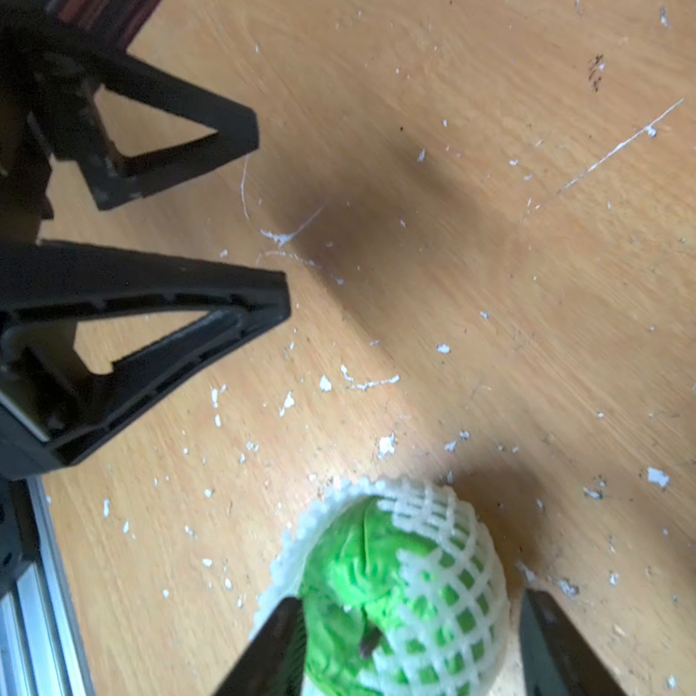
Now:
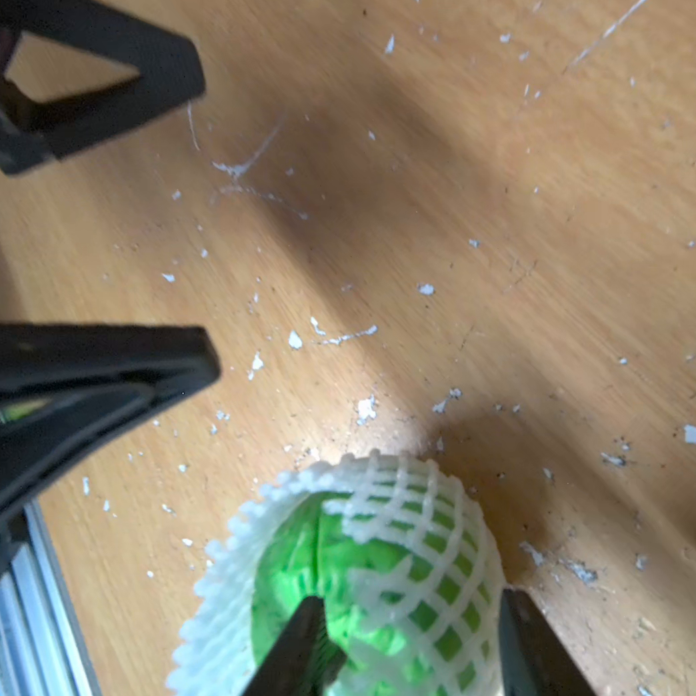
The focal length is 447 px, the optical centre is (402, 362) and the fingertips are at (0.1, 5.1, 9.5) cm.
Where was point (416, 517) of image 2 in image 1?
[442, 522]
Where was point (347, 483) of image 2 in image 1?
[391, 491]
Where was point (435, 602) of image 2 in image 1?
[457, 586]
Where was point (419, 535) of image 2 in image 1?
[445, 535]
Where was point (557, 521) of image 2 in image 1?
[546, 544]
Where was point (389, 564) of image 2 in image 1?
[425, 551]
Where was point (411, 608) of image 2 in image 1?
[440, 588]
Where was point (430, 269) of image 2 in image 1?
[447, 333]
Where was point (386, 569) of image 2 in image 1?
[423, 554]
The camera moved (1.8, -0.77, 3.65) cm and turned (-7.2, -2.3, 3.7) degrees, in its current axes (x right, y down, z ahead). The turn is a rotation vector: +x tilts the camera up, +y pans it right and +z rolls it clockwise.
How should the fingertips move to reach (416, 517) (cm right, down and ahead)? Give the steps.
Same point in image 1: (442, 522)
Lens distortion: small
With the camera's turn undone = (442, 522) rotated by (7.2, 2.3, -3.7) degrees = (467, 458)
Disparity in y = 458 − 517 = -59 px
Pixels from centre = 458 − 362 = 96 px
Depth = (focal length × move down − pixels from centre × move ahead) / disparity = (447 × (-0.77) − 96 × 3.65) / (-59) = (-344.19 − 350.4) / (-59) = -694.59 / (-59) = 11.8 cm
Right of the camera ≈ 0.3 cm
Down from the camera ≈ 3.8 cm
Offset = (right, down, depth) − fingertips = (0.3, 3.8, 11.8) − (0.1, 5.1, 9.5) = (0.2, -1.3, 2.3) cm
If I closed now, would that point be between the fingertips? no
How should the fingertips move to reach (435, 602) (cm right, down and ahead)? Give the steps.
Same point in image 1: (457, 586)
Lens distortion: small
With the camera's turn undone = (457, 586) rotated by (7.2, 2.3, -3.7) degrees = (484, 516)
Disparity in y = 516 − 602 = -86 px
Pixels from centre = 516 − 362 = 154 px
Depth = (focal length × move down − pixels from centre × move ahead) / disparity = (447 × (-0.77) − 154 × 3.65) / (-86) = (-344.19 − 562.1) / (-86) = -906.29 / (-86) = 10.5 cm
Right of the camera ≈ 0.7 cm
Down from the camera ≈ 5.2 cm
Offset = (right, down, depth) − fingertips = (0.7, 5.2, 10.5) − (0.1, 5.1, 9.5) = (0.6, 0.1, 1.0) cm
If I closed now, would that point be between the fingertips? maybe
